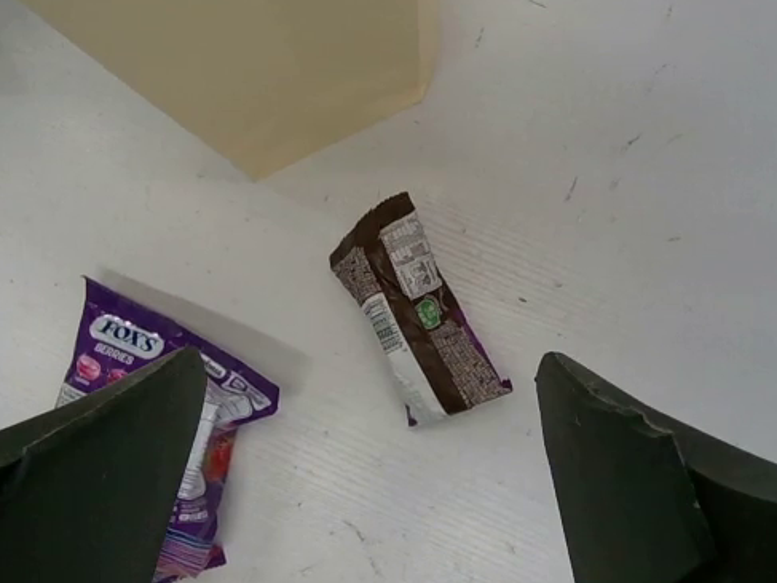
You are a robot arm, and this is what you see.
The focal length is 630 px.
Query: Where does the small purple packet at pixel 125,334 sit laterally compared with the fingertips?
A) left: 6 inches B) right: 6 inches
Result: A
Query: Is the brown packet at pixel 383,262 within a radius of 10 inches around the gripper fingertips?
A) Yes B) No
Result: A
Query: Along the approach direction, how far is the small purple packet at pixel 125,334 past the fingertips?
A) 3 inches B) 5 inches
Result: B
